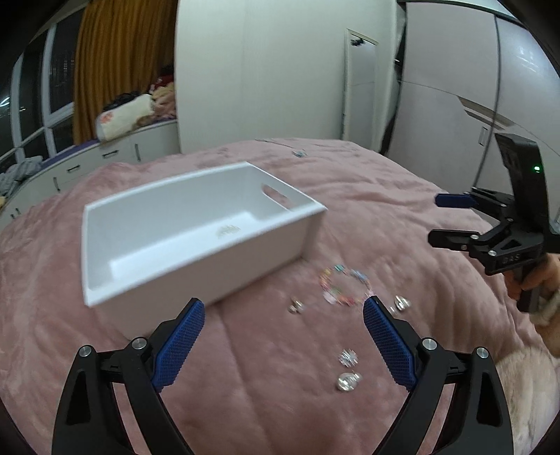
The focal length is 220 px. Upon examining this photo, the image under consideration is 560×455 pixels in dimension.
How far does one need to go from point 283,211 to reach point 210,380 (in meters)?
0.262

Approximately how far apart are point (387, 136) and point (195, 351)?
2150 mm

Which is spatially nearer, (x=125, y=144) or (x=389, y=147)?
(x=125, y=144)

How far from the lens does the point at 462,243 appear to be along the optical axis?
0.461 ft

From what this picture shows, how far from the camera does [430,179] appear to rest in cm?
141.5

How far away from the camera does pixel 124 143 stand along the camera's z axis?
3.541ft

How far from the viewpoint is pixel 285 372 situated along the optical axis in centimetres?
19.5

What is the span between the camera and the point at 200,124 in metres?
1.028

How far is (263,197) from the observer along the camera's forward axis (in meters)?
0.370

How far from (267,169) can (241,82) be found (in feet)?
2.858

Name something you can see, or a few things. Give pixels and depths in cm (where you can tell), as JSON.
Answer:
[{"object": "colourful bead bracelet", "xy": [345, 285]}, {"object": "white open box", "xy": [196, 231], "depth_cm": 35.0}]

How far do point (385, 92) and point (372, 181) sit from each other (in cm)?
163.2

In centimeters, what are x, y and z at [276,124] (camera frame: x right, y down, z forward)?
(-3.6, -77.0, 127.0)

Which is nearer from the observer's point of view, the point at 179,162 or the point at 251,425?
the point at 251,425

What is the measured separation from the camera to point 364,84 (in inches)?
51.75

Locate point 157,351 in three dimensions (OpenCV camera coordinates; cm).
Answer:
(-4.8, 4.2, 6.4)

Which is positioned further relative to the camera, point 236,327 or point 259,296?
point 259,296

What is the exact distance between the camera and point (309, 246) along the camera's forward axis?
32.1 centimetres
